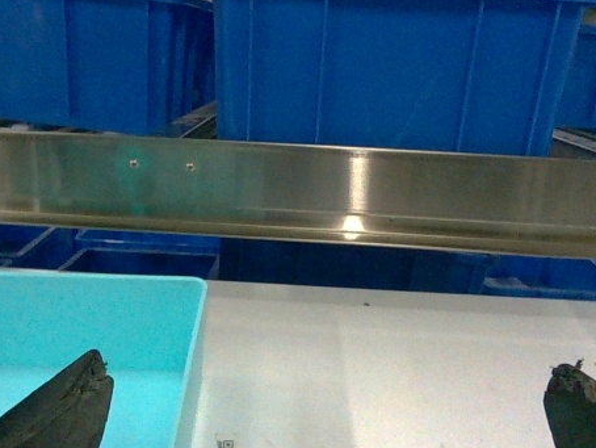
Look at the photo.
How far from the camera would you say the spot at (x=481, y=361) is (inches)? 20.0
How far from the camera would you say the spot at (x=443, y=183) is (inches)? 20.4
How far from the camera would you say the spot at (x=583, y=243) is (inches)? 21.5
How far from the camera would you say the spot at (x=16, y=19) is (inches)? 24.2
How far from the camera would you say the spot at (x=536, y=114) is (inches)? 19.9
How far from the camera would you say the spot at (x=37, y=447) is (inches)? 2.8
